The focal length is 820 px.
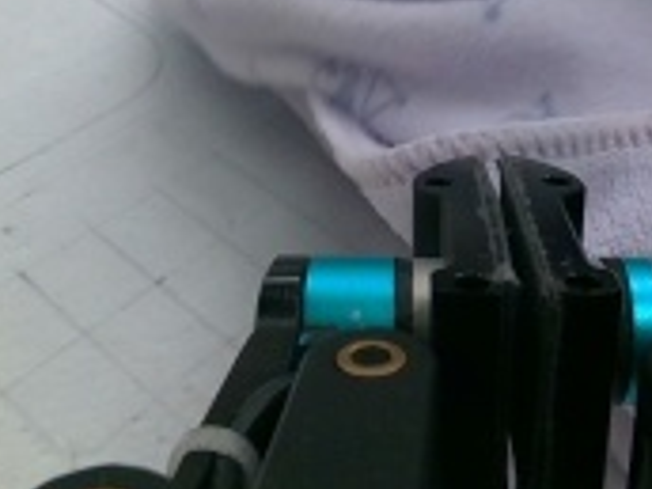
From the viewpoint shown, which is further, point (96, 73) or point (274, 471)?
point (96, 73)

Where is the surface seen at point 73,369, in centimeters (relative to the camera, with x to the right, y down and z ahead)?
(-5.1, 2.5, 17.7)

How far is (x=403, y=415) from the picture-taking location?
0.214ft

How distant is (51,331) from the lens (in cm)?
18.3

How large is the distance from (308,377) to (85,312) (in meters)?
0.13

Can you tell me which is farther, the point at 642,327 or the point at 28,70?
the point at 28,70

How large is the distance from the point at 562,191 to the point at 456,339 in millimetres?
30

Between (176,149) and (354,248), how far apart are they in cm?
5.8

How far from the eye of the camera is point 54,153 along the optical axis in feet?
0.73

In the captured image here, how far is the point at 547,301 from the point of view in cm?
7.8

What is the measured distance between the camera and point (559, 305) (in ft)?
0.25

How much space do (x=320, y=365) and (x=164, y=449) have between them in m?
0.10

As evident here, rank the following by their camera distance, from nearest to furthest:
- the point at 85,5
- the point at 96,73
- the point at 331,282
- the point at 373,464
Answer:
the point at 373,464, the point at 331,282, the point at 96,73, the point at 85,5

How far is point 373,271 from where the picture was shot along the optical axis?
8.8cm

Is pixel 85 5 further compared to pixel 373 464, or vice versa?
pixel 85 5

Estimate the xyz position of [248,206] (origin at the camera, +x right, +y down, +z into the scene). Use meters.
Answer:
(-0.019, -0.010, 0.212)

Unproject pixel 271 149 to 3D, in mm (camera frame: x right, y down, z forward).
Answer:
(-15, -26, 227)

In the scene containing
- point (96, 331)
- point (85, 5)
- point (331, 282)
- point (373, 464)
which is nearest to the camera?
point (373, 464)

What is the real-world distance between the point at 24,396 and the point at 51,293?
0.03 m

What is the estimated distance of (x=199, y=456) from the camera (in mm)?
68

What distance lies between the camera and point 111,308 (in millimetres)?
188

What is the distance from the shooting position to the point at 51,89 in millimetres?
239

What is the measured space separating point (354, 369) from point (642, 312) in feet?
0.10
